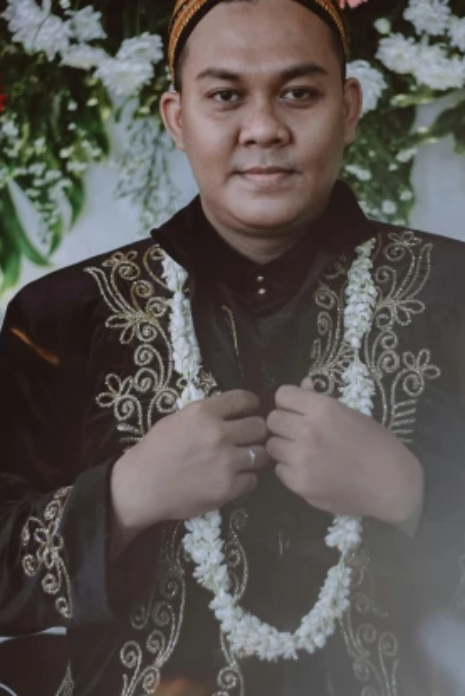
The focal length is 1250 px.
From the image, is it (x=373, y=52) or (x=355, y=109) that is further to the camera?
(x=373, y=52)

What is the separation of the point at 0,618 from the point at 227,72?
68 cm

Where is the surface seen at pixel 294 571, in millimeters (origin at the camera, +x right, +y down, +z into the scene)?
(70, 251, 1411)

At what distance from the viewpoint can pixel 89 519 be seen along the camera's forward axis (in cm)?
137

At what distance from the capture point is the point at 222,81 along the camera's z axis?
1436 mm

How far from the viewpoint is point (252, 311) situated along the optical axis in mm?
1480

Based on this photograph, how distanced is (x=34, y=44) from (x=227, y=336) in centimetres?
63

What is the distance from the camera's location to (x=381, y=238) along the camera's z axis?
5.02 ft

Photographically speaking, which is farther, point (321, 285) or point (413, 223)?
point (413, 223)

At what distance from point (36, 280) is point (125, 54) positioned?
0.42 m

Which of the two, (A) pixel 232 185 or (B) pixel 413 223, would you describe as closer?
(A) pixel 232 185

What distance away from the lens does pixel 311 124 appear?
1443mm

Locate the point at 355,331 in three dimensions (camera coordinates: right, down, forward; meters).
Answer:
(0.14, -0.02, 1.45)

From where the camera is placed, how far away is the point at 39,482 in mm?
1495

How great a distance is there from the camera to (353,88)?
151 centimetres

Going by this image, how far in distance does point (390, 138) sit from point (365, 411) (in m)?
0.52

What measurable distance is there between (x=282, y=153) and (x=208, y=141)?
0.09m

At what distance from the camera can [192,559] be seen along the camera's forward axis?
1402 millimetres

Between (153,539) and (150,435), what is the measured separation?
12cm

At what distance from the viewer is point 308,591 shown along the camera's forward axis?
55.3 inches

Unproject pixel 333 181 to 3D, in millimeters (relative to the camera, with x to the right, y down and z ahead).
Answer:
(121, -199, 1489)
